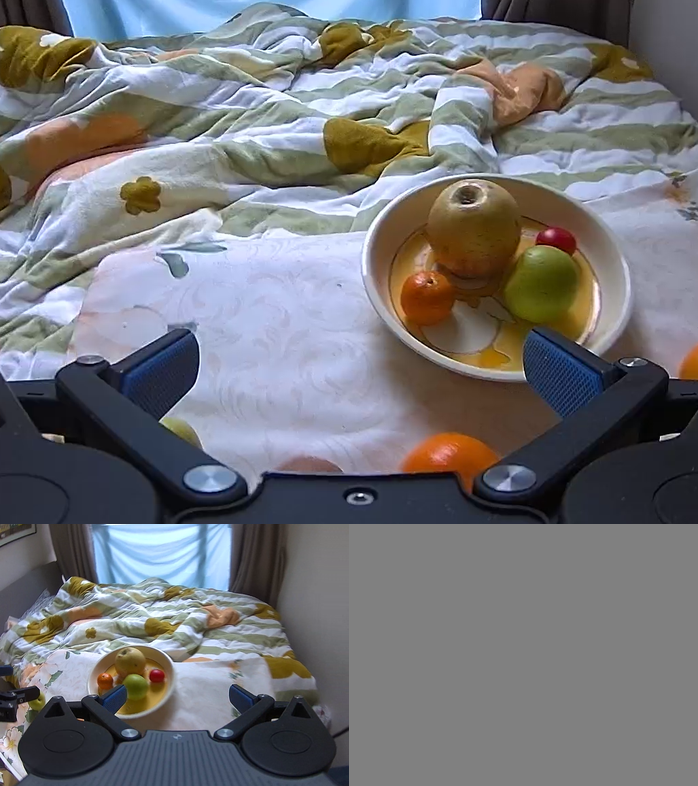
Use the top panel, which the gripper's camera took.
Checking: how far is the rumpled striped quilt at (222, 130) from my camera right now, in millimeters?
about 856 millimeters

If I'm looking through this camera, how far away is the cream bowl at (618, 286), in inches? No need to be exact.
about 13 inches

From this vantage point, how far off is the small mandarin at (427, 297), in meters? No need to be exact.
about 0.33 meters

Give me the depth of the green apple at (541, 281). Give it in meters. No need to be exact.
about 0.31 meters

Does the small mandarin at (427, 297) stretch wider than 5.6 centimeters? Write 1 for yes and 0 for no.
0

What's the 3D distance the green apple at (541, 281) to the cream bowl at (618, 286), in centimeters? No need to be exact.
about 7 centimeters

